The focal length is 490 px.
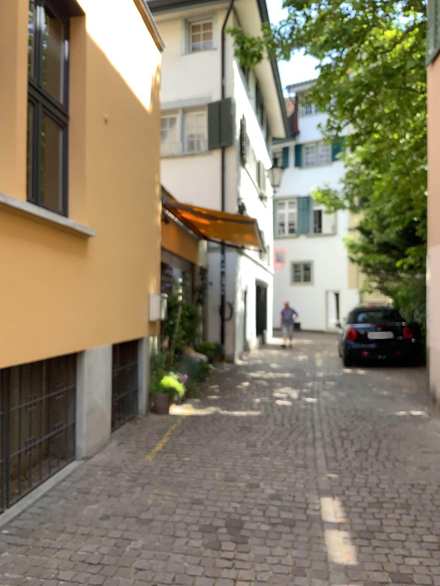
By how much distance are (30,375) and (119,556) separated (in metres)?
1.48

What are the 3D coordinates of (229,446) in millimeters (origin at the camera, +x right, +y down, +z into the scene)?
(82, 1540, 4895)

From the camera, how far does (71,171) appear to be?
447 cm

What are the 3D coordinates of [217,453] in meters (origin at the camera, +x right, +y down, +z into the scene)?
(-0.03, 1.53, 4.66)

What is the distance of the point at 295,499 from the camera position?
361 cm

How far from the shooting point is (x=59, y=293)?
394 centimetres

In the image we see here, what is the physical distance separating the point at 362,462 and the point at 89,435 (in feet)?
8.18

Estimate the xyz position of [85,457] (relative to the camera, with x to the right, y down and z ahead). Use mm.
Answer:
(-1223, 1498, 4434)

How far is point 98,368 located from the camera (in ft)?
15.5

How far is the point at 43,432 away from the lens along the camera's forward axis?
3939 millimetres

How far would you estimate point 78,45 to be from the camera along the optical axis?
14.8ft

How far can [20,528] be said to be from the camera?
308 cm

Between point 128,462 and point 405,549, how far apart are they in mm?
2377

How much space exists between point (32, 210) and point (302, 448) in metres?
3.31

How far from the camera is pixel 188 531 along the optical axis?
3.08 m

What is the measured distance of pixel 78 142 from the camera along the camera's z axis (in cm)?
453
